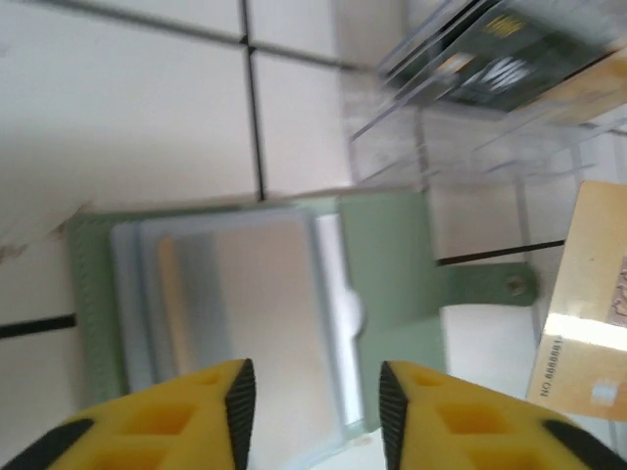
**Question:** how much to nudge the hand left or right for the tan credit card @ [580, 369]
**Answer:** right 10 centimeters

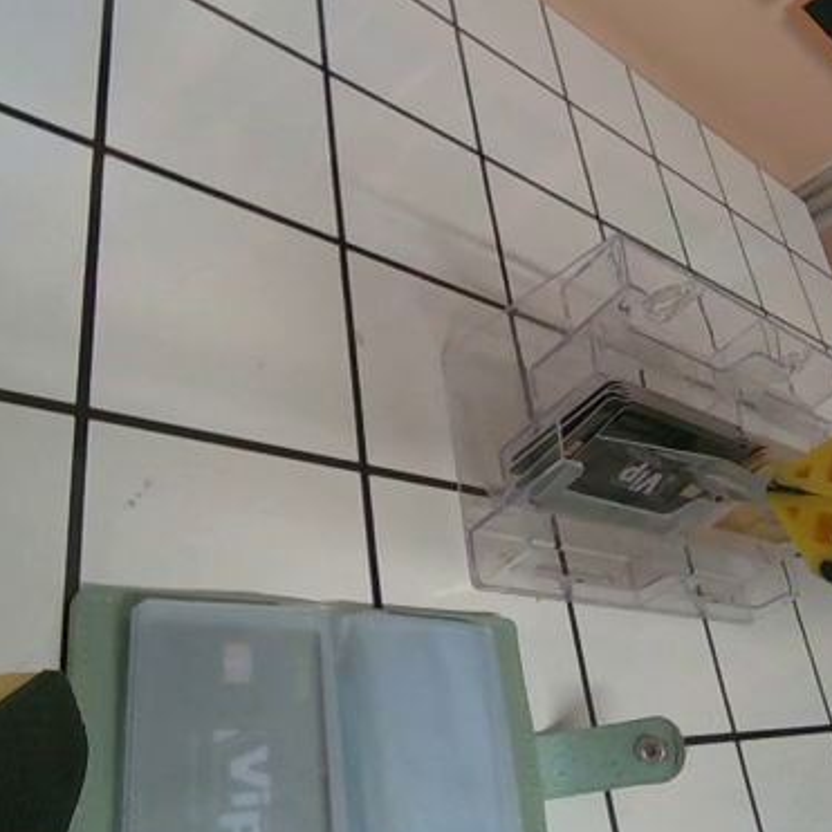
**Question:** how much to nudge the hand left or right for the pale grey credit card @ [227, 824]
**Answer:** left 7 centimeters

